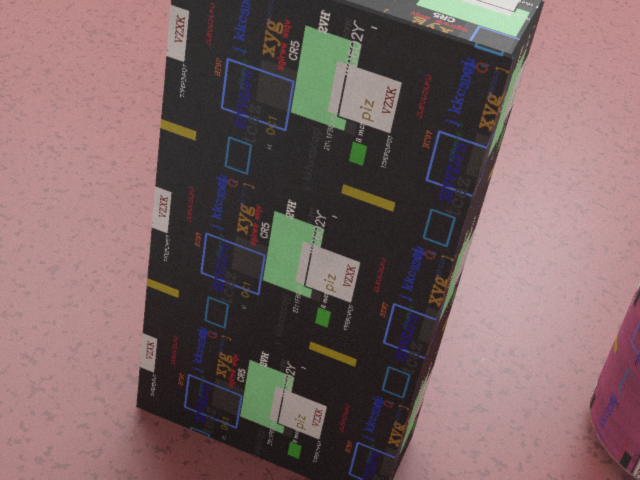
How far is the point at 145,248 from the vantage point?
504 millimetres

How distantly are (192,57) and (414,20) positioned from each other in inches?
2.68

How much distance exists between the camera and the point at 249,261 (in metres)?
0.373

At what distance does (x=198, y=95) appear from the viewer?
13.57 inches

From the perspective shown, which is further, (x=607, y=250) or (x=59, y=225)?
(x=607, y=250)

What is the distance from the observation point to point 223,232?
1.215 ft

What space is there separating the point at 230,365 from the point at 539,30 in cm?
39.6

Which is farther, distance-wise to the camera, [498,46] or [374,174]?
[374,174]

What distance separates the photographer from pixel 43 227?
1.654 feet

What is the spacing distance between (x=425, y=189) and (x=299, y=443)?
0.396ft

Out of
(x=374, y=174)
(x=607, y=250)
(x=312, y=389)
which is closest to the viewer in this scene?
(x=374, y=174)

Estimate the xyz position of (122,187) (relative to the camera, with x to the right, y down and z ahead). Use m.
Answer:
(-0.089, -0.024, 0.534)

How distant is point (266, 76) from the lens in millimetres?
332

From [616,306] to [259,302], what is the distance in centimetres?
20.7

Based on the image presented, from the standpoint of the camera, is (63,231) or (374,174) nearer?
(374,174)

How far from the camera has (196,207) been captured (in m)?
0.369

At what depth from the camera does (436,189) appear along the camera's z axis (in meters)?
0.332

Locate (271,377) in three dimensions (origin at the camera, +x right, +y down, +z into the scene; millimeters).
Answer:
(-16, 46, 398)

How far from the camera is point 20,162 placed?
0.537 meters

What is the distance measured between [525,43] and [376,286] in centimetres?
8.7

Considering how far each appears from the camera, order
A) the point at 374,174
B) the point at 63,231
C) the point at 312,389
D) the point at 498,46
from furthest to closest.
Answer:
the point at 63,231
the point at 312,389
the point at 374,174
the point at 498,46

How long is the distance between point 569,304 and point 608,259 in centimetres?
4.3

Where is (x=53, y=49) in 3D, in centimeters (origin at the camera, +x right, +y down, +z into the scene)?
(-13.9, -9.9, 61.6)
